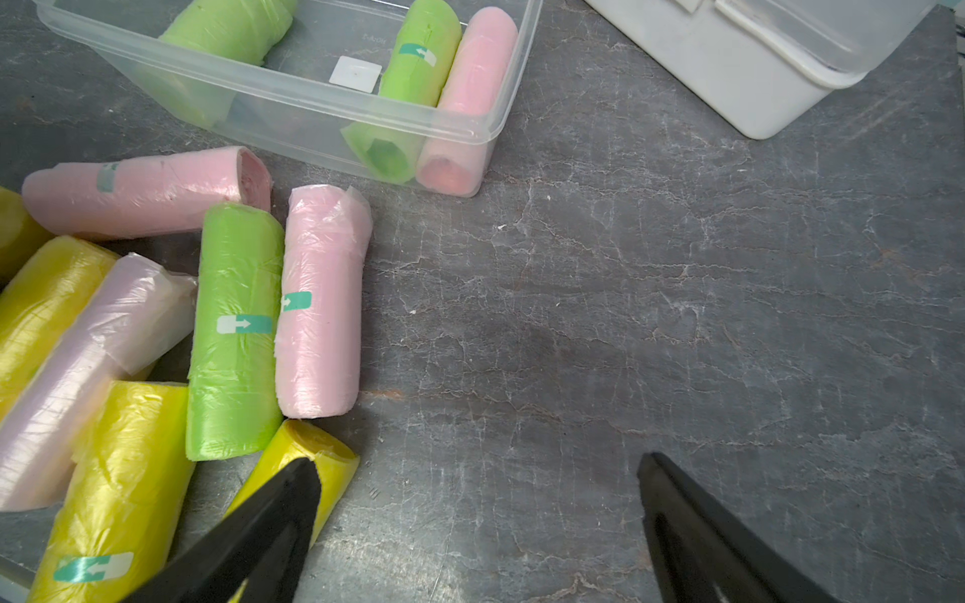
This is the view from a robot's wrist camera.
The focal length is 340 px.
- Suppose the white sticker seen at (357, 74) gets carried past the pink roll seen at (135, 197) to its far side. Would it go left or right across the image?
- left
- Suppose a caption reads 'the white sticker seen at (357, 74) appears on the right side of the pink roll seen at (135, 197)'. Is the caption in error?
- no
